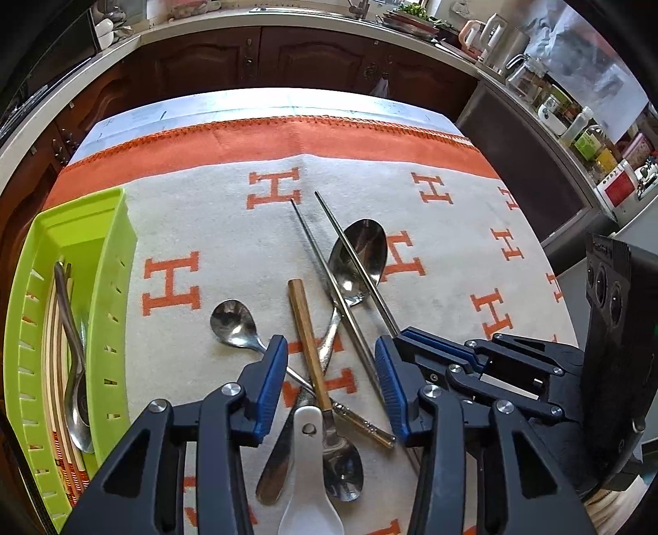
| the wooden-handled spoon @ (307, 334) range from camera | 151 millimeters |
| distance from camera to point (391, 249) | 203 millimeters |
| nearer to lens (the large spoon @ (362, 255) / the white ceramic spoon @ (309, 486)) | The white ceramic spoon |
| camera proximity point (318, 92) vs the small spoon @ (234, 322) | The small spoon @ (234, 322) |
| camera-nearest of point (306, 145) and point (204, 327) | Point (204, 327) |
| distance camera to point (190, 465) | 106 millimeters |
